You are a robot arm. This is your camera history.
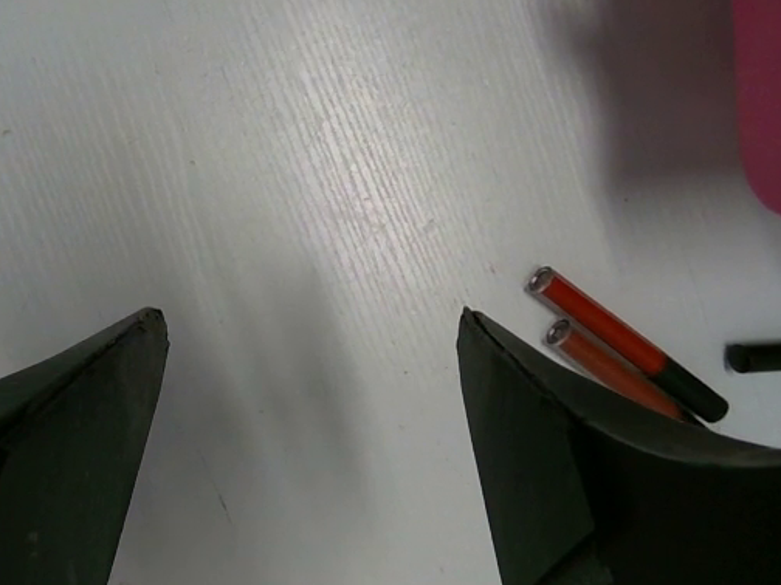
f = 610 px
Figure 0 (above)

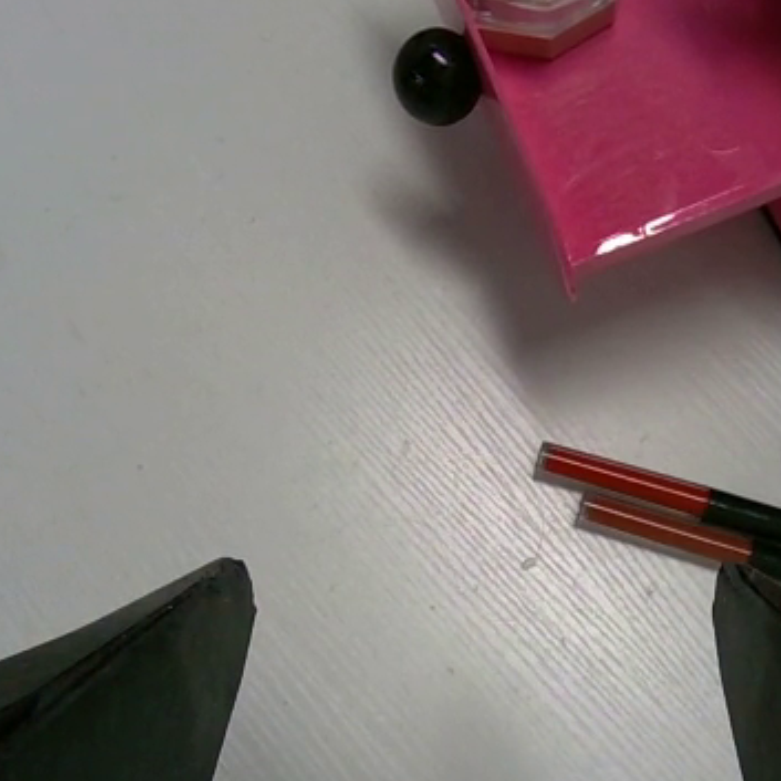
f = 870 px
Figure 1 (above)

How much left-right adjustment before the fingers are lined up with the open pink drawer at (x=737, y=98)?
8.1cm right
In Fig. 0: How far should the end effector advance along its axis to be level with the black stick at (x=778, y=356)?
about 5.4cm
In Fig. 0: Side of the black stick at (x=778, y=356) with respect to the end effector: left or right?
right
